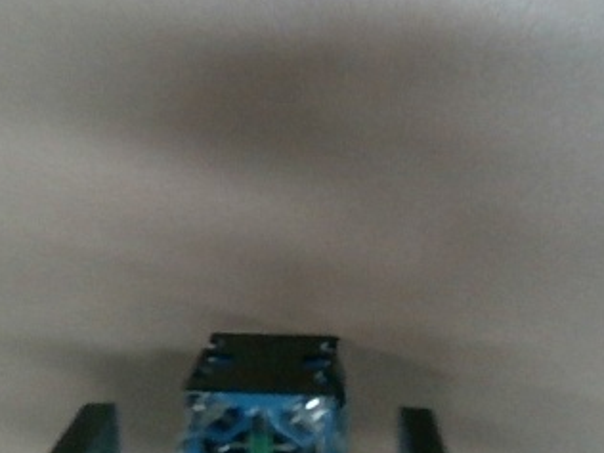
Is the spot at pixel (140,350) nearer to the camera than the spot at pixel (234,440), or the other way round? spot at pixel (234,440)
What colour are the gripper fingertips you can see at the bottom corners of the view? The fingertips are black.
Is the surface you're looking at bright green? No, the surface is a dull greyish brown.
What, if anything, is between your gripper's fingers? A small block-like object with a dark top
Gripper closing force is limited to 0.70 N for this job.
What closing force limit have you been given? 0.70 N
